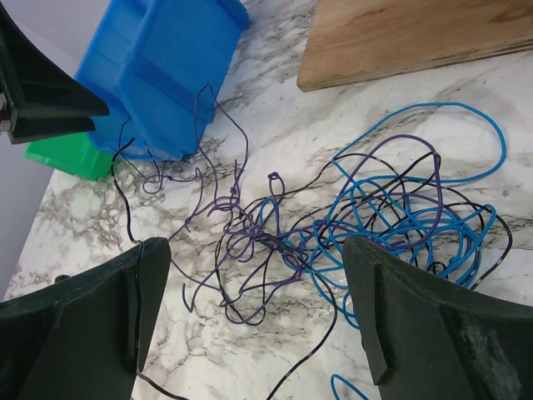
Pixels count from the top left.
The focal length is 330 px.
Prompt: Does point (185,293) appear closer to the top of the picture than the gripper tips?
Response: No.

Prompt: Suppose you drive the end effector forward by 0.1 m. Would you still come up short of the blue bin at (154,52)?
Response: yes

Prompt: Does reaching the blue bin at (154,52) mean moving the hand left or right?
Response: It's left for the blue bin at (154,52).

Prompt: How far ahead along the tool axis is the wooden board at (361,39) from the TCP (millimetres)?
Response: 199 mm ahead.

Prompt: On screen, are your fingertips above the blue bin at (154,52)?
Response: No.

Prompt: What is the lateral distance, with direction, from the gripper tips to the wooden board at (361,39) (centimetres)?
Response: Maybe 8.6 cm to the right.

